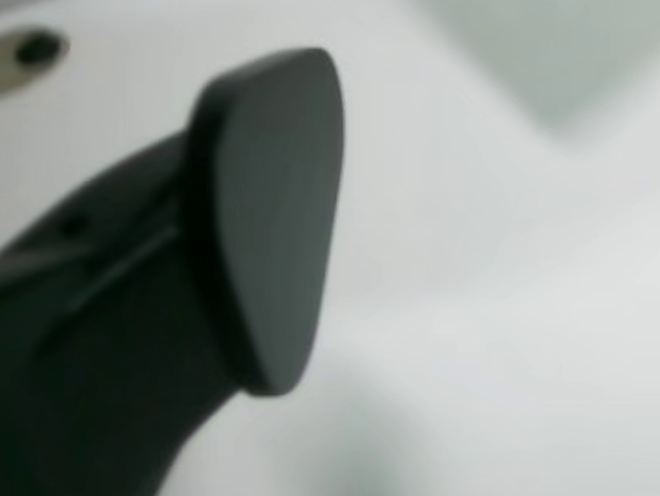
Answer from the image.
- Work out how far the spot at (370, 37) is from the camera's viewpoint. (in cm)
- 44 cm or so.
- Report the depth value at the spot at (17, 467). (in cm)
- Around 8 cm.
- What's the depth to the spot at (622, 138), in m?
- It's 0.32 m away.
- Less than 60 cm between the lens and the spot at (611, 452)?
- yep
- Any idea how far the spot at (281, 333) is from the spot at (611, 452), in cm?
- Best guess: 18 cm.
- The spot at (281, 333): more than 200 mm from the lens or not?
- nope
